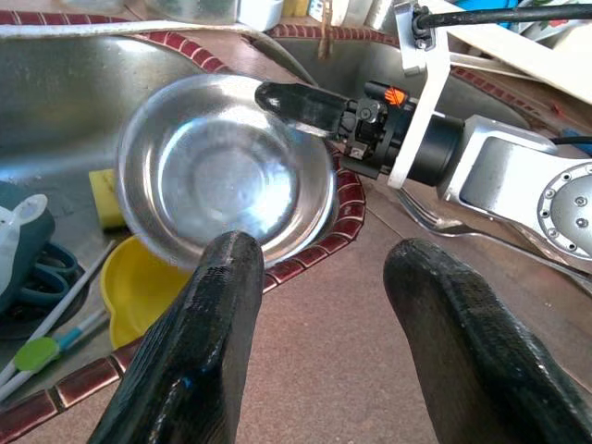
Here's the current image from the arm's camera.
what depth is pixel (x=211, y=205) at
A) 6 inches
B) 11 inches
B

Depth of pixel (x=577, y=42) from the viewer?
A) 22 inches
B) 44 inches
A

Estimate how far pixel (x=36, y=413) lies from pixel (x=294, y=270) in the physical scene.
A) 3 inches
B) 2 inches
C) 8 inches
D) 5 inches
D

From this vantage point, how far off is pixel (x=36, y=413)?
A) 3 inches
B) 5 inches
B

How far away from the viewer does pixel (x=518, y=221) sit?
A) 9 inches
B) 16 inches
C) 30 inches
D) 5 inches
A

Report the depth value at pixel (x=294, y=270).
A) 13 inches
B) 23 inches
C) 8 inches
C

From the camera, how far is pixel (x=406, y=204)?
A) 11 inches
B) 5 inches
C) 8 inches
A

